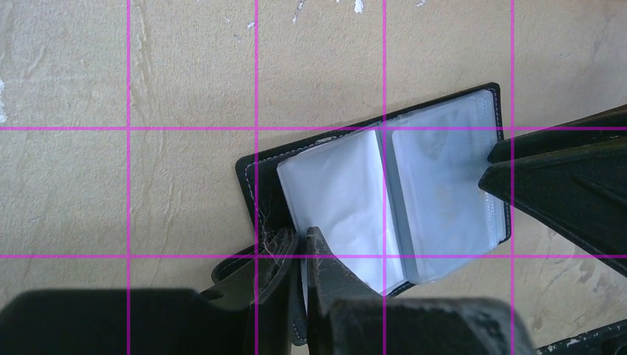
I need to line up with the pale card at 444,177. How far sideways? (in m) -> right: 0.076
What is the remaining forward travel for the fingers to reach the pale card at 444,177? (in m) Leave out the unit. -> 0.035
